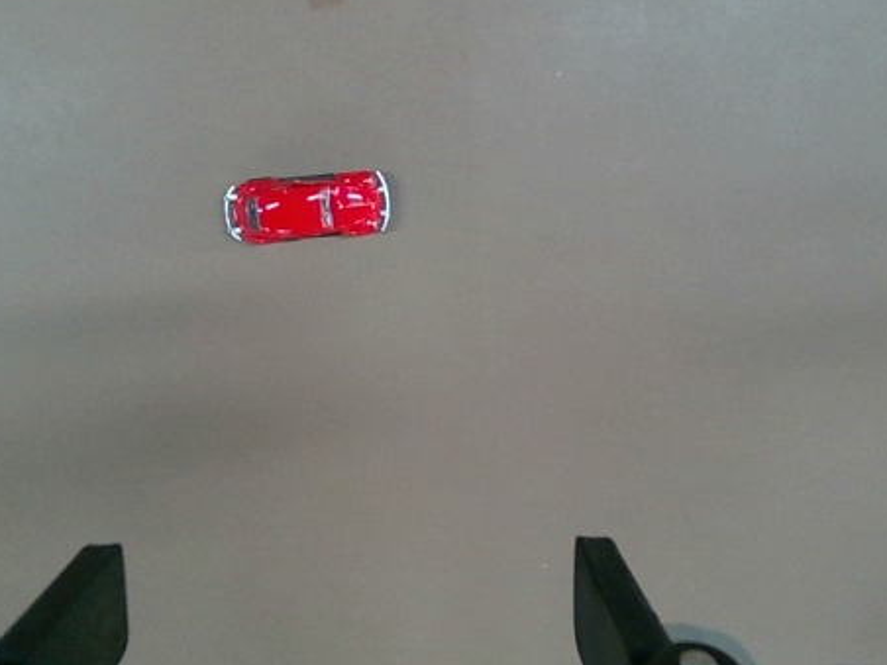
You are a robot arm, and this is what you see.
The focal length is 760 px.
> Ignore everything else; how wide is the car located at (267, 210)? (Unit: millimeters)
roughly 40 mm
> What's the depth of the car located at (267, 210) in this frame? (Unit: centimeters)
It's about 52.2 cm away.
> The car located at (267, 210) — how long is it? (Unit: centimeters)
11.8 cm, roughly.
